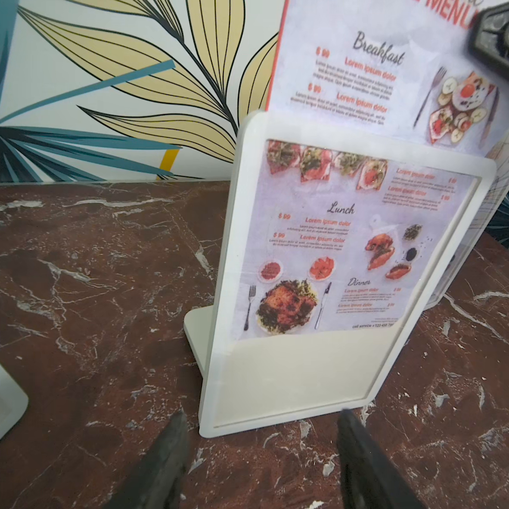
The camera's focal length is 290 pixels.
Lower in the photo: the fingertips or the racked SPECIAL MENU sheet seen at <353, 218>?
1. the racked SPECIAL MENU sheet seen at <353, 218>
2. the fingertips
2. the fingertips
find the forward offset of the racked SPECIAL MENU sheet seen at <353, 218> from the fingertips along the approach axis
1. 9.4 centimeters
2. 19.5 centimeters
1. 9.4 centimeters
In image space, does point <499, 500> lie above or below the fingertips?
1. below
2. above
1. below
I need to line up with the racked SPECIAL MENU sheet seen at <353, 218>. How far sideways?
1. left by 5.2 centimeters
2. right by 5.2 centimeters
2. right by 5.2 centimeters
